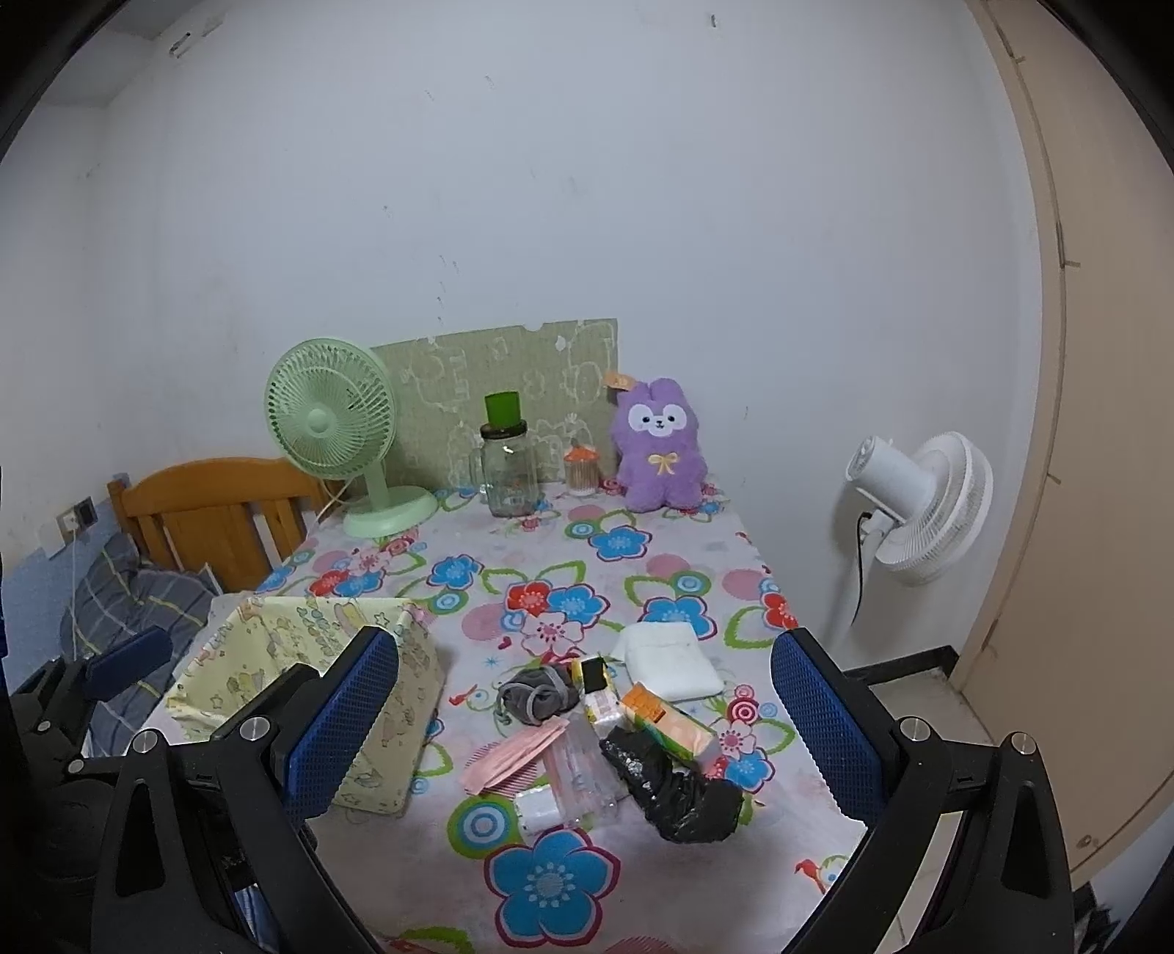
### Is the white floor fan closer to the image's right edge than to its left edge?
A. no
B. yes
B.

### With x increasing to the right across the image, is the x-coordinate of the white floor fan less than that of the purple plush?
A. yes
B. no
B.

